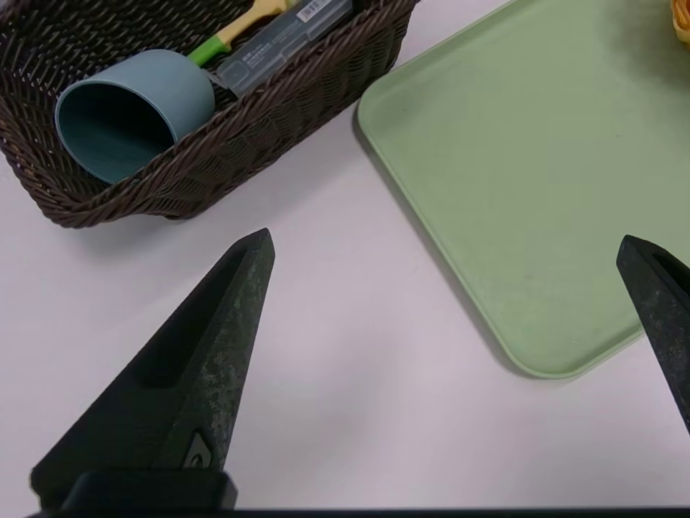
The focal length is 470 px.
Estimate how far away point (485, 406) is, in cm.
30.3
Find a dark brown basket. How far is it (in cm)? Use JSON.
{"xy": [46, 42], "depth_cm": 34.8}
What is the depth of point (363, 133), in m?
0.380
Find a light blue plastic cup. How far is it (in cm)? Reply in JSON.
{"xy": [126, 112], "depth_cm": 34.1}
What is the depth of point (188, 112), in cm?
31.5
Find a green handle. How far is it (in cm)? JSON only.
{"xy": [212, 47], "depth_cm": 39.3}
